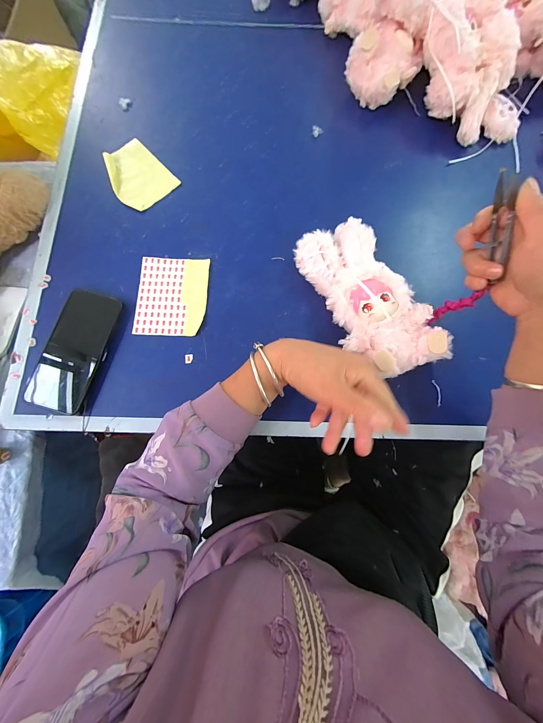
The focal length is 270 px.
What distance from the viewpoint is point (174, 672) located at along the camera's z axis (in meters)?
0.176

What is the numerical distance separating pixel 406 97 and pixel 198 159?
1.217ft

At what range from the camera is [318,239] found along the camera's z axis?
1.227 feet

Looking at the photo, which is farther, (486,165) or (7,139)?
(7,139)

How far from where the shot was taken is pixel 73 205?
41.5cm

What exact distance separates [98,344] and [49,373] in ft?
0.240

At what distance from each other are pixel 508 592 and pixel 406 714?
0.144 meters

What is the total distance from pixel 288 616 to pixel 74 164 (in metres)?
0.653

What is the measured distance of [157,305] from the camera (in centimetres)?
39.1

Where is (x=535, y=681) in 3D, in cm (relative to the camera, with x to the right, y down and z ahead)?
(19.7, 23.8, 20.0)

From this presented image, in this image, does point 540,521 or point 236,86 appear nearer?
point 540,521

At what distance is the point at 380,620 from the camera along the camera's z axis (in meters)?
0.243

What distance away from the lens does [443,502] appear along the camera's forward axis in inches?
16.90

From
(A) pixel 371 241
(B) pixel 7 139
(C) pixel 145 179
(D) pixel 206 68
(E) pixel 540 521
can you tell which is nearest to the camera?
(E) pixel 540 521

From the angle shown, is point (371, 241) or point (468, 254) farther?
point (371, 241)

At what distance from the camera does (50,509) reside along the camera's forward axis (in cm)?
39.0

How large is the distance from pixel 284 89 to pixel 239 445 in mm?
618

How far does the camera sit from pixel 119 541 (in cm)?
23.4

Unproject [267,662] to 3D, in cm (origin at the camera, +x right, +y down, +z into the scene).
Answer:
(-0.3, 21.0, 18.7)

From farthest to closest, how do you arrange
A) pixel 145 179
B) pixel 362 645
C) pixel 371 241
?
pixel 145 179 → pixel 371 241 → pixel 362 645

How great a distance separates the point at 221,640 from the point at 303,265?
1.284ft

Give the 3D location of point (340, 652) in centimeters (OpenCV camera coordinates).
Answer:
(5.3, 22.4, 20.6)

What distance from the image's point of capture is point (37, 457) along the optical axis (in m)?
0.374
